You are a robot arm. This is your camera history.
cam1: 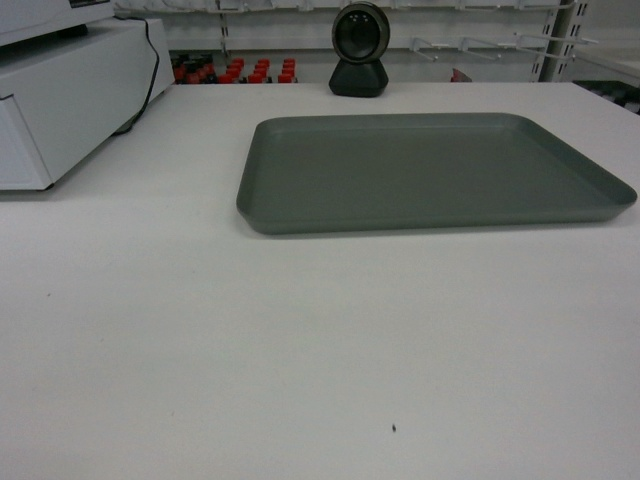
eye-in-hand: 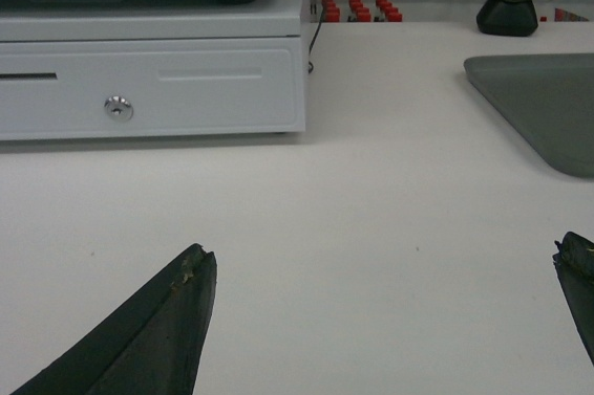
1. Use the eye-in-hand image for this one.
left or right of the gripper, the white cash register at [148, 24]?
Left
